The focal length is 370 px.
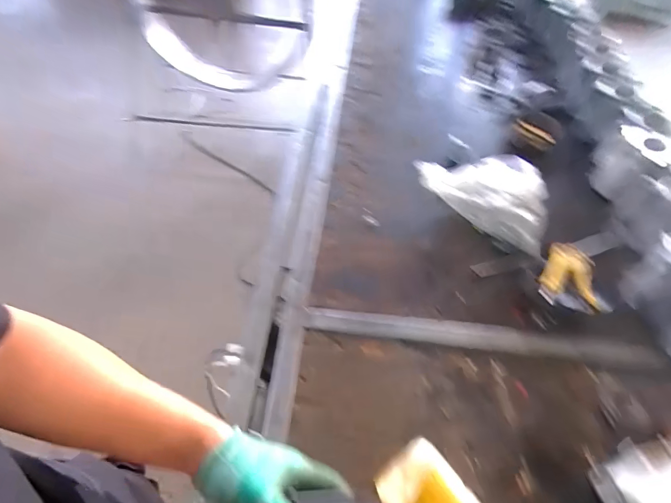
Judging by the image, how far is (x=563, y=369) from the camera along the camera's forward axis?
0.621m

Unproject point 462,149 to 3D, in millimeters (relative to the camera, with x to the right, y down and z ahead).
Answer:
(344, -275, 1003)

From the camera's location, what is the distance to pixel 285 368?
0.612 metres

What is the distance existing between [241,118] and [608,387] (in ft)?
6.206

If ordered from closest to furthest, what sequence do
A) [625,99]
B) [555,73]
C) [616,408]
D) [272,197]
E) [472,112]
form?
[616,408] → [625,99] → [472,112] → [555,73] → [272,197]

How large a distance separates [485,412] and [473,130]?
0.814 meters

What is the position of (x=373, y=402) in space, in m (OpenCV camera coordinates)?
(0.061, 0.240, 0.590)

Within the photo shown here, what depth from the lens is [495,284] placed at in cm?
72.6

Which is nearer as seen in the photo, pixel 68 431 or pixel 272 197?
pixel 68 431

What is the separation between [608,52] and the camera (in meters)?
1.048

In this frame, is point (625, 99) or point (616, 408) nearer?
point (616, 408)

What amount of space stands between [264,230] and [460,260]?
1182mm

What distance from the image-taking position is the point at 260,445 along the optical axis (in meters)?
0.389

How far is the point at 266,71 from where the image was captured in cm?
215.8

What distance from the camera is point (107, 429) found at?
0.356 metres

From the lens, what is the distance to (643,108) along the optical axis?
2.958ft

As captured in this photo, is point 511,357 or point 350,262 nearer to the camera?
point 511,357

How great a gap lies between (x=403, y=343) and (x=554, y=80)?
111.1cm

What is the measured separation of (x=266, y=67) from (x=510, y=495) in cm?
223.9

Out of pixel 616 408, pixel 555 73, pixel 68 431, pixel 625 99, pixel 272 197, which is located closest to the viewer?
pixel 68 431

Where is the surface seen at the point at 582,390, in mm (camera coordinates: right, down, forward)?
(401, 226, 602)

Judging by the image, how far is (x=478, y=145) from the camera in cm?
109.7

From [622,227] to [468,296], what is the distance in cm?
40.0
